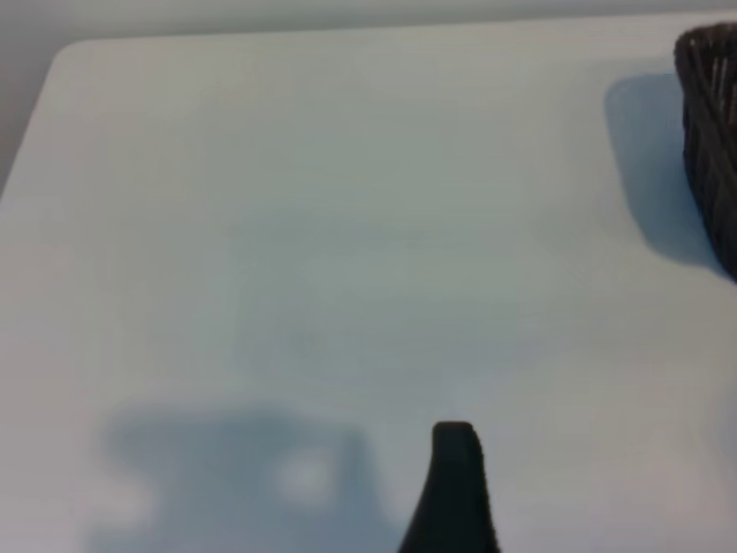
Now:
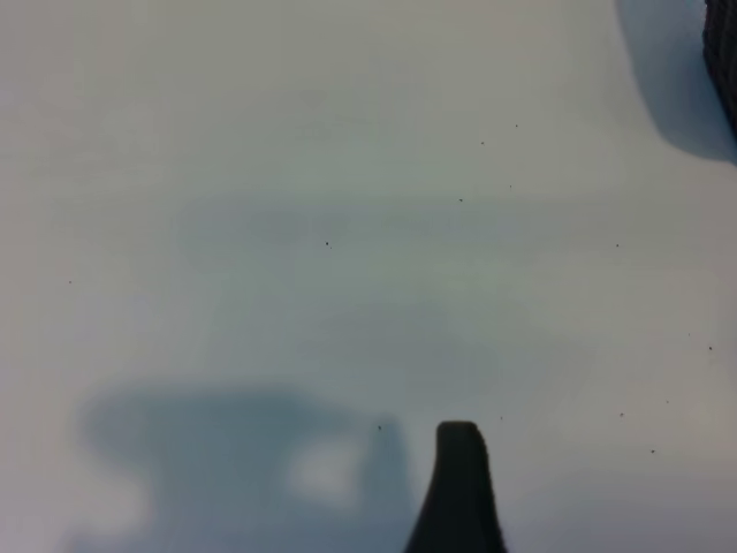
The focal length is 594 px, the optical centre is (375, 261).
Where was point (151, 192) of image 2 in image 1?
[208, 306]
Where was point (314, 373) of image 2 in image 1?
[344, 462]
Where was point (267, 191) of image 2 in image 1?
[302, 303]
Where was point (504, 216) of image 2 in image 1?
[497, 321]
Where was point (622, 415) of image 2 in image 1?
[592, 495]
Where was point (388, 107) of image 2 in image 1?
[400, 225]
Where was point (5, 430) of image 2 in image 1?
[104, 512]
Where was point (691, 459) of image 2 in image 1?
[648, 532]
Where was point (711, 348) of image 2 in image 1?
[666, 437]
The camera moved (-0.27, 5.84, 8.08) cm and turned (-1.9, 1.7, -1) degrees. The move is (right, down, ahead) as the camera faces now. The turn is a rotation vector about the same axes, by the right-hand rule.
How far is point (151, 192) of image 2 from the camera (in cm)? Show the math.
Match in image 1: (208, 306)
Lens distortion: small
Corrected for the turn = (208, 306) rotated by (1.9, -1.7, 1) degrees = (189, 283)
Parallax in y = 283 - 192 = 91 px
Pixels from centre = 283 - 261 = 22 px
Depth = (focal length * move down - pixels from centre * move ahead) / parallax = (594 * 5.84 - 22 * 8.08) / 91 = (3468.96 - 177.76) / 91 = 3291.2 / 91 = 36.2 cm
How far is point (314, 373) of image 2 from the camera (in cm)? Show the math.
Match in image 1: (344, 462)
Lens distortion: small
Corrected for the turn = (344, 462) rotated by (1.9, -1.7, 1) degrees = (323, 440)
Parallax in y = 440 - 373 = 67 px
Pixels from centre = 440 - 261 = 179 px
Depth = (focal length * move down - pixels from centre * move ahead) / parallax = (594 * 5.84 - 179 * 8.08) / 67 = (3468.96 - 1446.32) / 67 = 2022.64 / 67 = 30.2 cm
